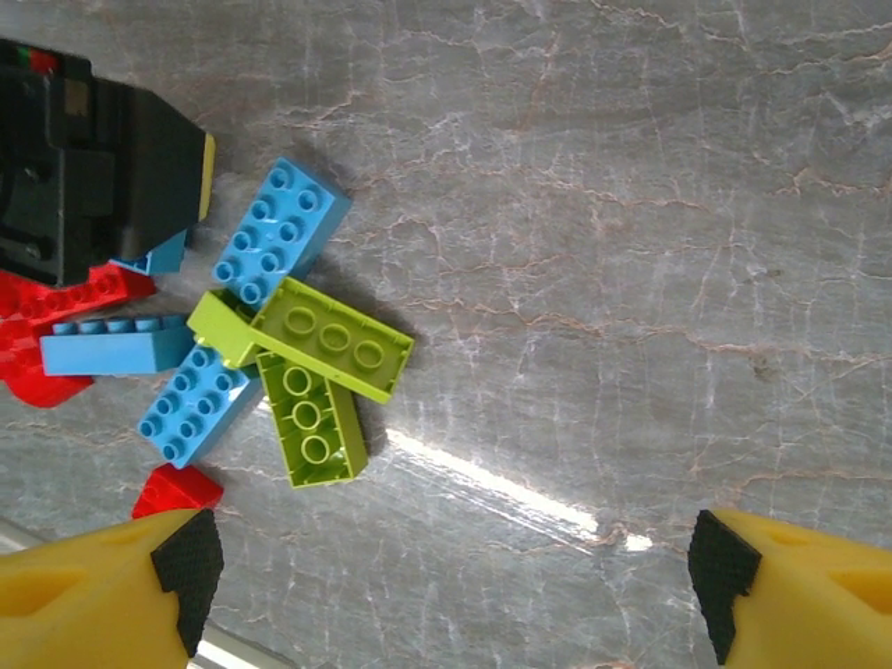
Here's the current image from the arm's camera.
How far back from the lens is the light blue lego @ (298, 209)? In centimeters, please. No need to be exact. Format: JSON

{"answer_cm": 23}

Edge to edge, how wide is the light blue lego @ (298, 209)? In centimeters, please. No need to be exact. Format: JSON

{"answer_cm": 4}

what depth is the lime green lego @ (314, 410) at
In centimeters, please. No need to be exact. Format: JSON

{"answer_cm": 25}

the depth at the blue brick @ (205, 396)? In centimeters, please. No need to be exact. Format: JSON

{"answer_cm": 25}

